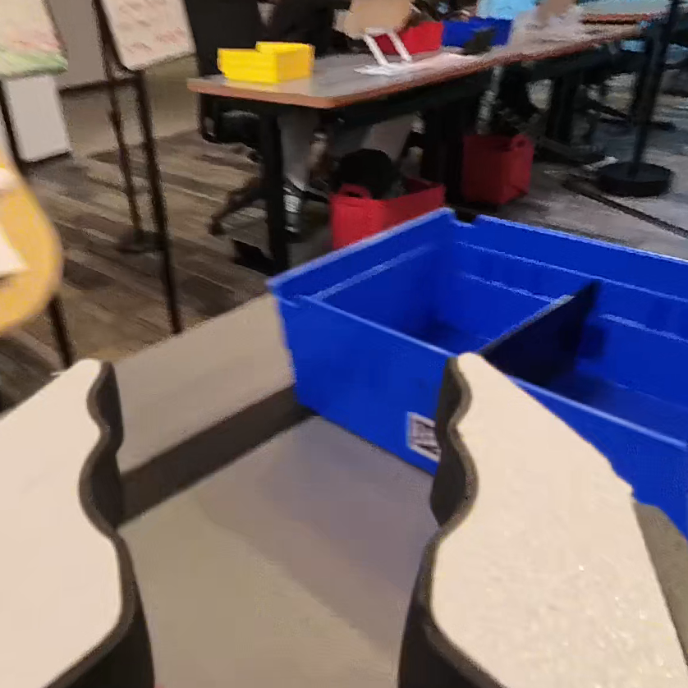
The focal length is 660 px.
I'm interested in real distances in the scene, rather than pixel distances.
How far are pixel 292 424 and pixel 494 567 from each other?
0.42 m

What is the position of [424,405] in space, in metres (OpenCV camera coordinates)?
(0.047, 0.042, 0.412)

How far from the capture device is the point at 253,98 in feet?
7.84

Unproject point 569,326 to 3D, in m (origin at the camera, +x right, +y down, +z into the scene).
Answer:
(0.162, -0.008, 0.511)

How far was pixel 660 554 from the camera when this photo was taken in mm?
82

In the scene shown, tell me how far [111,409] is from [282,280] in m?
0.37

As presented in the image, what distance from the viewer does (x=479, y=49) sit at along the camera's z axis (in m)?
2.96

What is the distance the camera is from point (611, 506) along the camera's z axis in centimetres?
9.0

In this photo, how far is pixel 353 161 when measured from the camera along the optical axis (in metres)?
2.94

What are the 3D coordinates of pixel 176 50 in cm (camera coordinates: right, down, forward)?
(-40.6, -67.6, 161.0)

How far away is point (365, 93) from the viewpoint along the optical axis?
2305mm

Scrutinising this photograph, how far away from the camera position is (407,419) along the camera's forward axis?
1.407ft

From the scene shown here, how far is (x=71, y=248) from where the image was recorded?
3155 millimetres

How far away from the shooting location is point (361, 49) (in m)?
3.17
